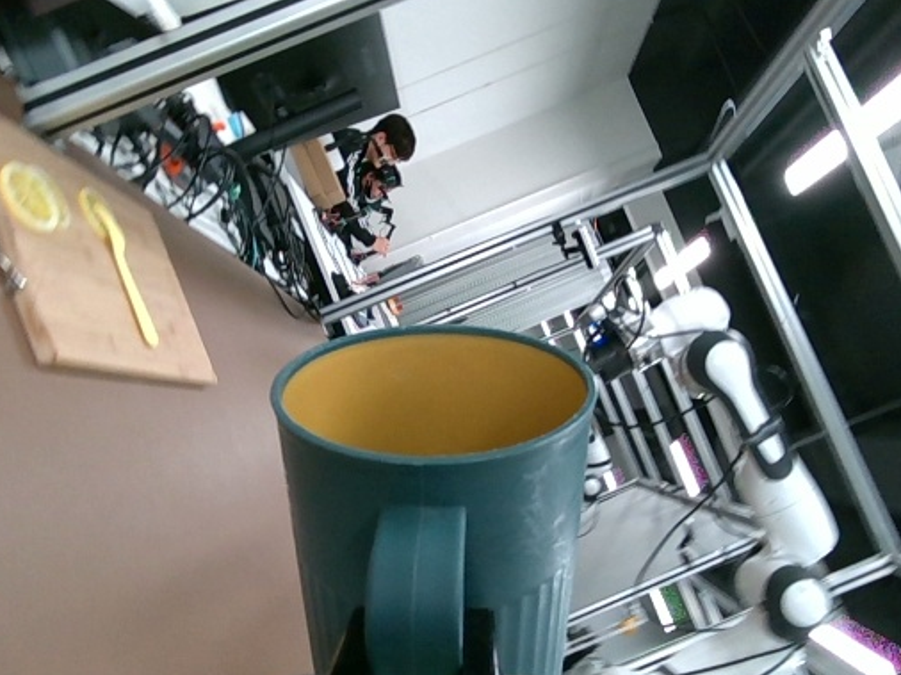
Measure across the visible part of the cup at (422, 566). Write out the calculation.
Physical size: about 6.6 cm
Endpoints: (303, 585), (574, 543)
Size in pixels = sqrt((574 - 303)^2 + (585 - 543)^2) = 274 px
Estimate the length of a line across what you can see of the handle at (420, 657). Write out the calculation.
Physical size: about 1.7 cm
Endpoints: (369, 656), (460, 658)
Size in pixels = sqrt((460 - 369)^2 + (658 - 656)^2) = 91 px
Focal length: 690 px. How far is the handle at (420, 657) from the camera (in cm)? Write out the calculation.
Depth = focal length * physical size / size in pixels = 690 * 1.7 / 91 = 12.9 cm
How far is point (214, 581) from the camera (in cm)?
67.9
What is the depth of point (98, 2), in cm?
68.6
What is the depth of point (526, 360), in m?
0.200
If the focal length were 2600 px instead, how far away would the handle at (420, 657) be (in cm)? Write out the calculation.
Depth = focal length * physical size / size in pixels = 2600 * 1.7 / 91 = 48.6 cm
